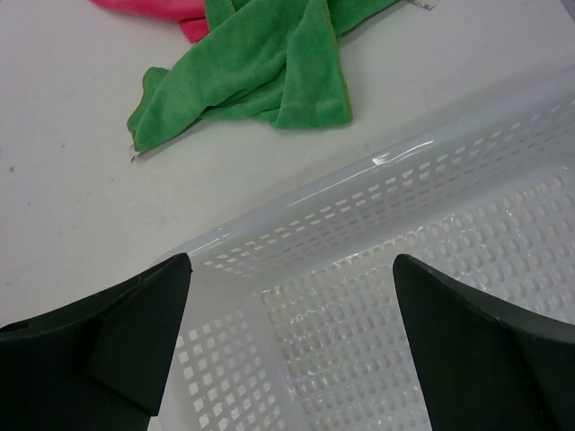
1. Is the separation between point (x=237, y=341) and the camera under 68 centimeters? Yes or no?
yes
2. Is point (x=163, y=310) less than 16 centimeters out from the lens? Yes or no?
yes
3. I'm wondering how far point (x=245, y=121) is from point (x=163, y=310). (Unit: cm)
23.9
